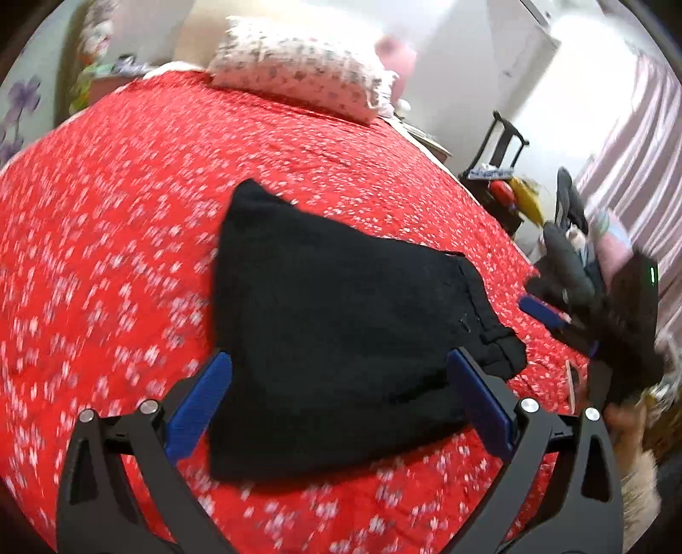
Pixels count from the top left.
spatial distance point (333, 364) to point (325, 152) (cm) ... 55
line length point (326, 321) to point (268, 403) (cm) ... 7
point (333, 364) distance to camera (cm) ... 16
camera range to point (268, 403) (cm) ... 13
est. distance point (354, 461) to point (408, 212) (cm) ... 46
